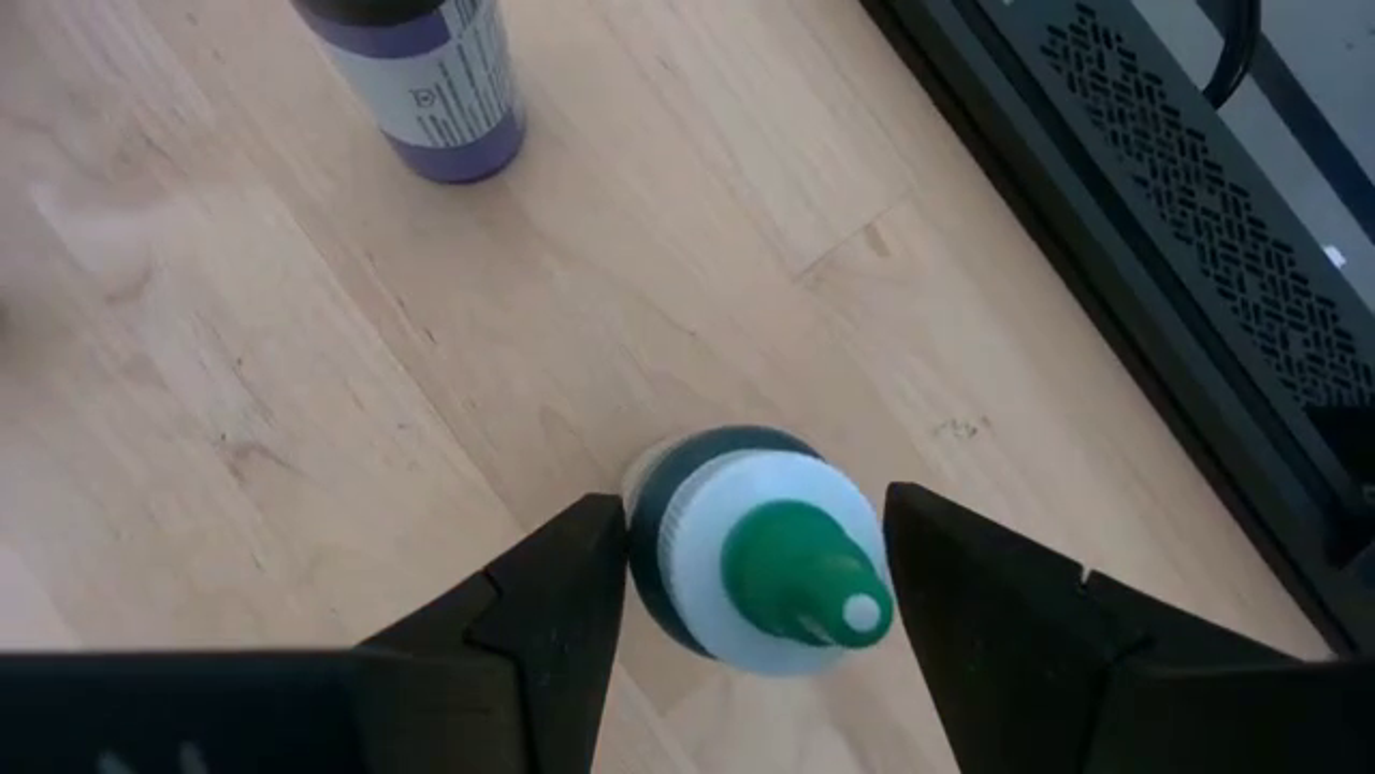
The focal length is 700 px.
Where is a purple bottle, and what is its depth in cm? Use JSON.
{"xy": [420, 78], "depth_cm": 12.5}
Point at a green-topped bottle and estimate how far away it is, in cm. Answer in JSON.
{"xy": [757, 547], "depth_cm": 7.8}
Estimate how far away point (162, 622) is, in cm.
15.3
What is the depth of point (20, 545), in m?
0.152
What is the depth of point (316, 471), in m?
0.162
